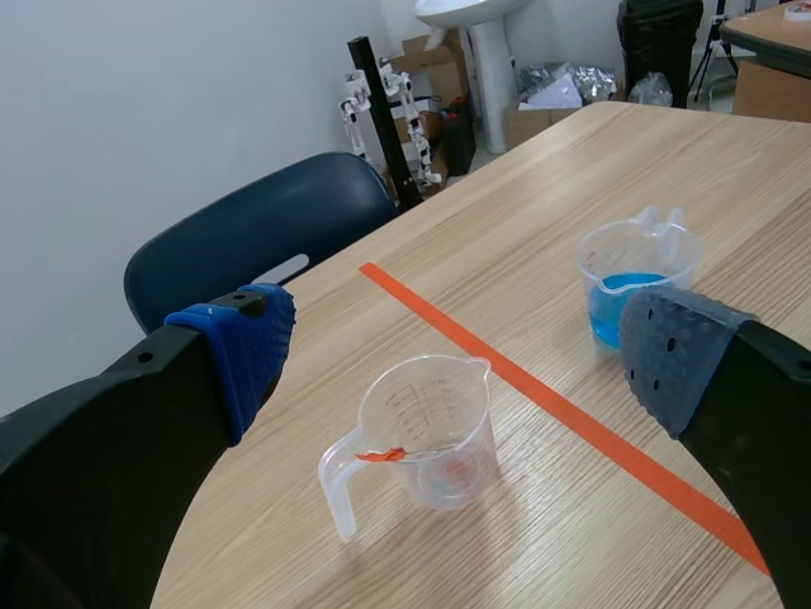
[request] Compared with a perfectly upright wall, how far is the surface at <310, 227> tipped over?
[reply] 18°.
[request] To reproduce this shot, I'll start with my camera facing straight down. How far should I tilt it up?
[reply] 54°.
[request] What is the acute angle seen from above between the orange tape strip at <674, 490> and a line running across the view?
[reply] 56°.
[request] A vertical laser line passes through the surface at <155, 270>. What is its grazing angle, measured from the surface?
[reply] 31°.
